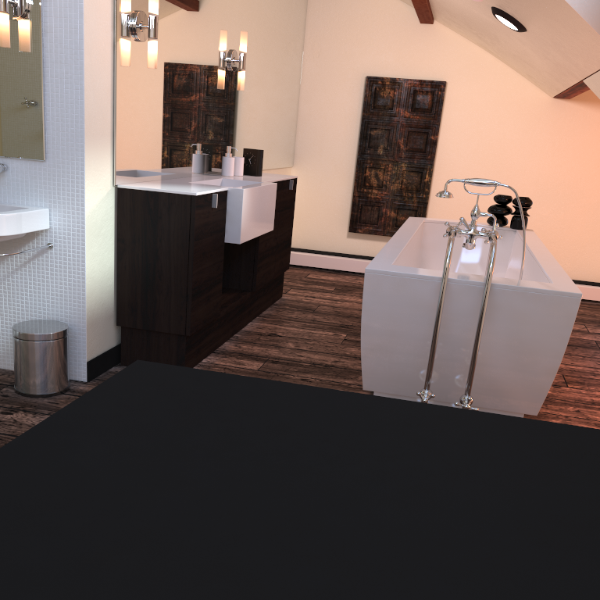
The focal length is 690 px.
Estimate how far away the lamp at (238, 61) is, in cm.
413.4
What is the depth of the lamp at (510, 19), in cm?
380.3
